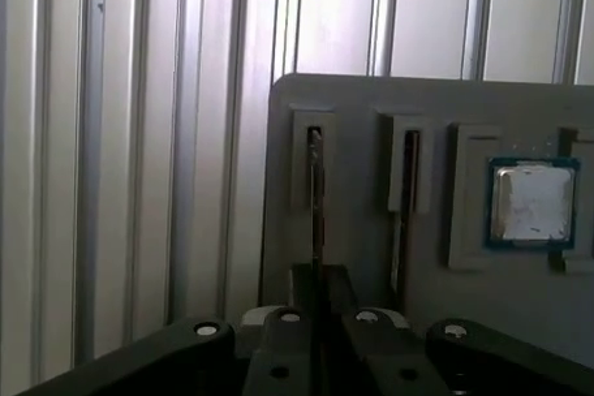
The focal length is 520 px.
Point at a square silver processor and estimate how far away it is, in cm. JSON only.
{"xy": [532, 192], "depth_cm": 19.7}
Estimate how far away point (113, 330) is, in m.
0.221
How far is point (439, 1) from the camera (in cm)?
21.0
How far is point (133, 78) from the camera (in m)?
0.211
